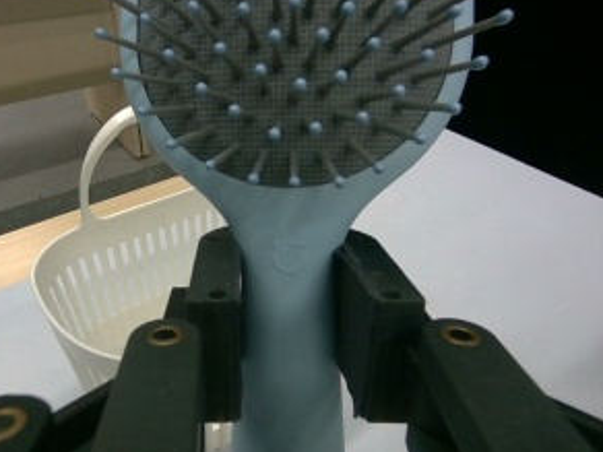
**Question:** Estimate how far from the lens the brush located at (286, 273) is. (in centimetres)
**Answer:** 9.0cm

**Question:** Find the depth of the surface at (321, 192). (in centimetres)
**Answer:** 8.7cm

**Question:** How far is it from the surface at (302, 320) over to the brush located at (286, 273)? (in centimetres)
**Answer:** 1.1cm

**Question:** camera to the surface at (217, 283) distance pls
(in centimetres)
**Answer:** 8.0cm

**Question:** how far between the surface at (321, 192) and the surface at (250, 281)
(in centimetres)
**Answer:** 2.3cm

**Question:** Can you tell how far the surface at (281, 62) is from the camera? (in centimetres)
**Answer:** 8.0cm

